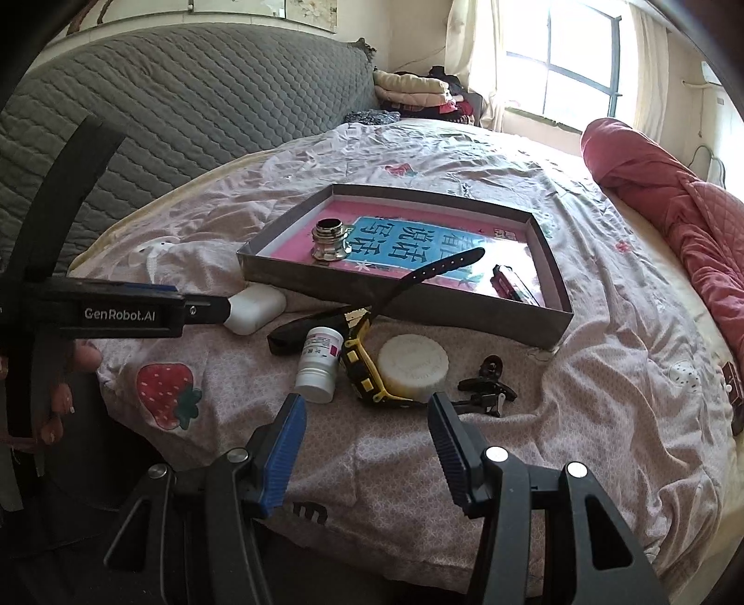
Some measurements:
Suppose the image were accidentally flipped top-to-bottom. On which side of centre would the black clip then be, right or left?
Answer:
Right
Pulling the black clip to centre it in the picture: is the trailing edge its right or left side?
Answer:
Right
To set a sponge in the opposite half of the image from the part of the white earbud case at pixel (255, 303), should the robot put it in the left or right half?
Answer:
Right
If this photo were cropped to just its left half, would most of the white earbud case at pixel (255, 303) survive the crop?
Answer:
Yes
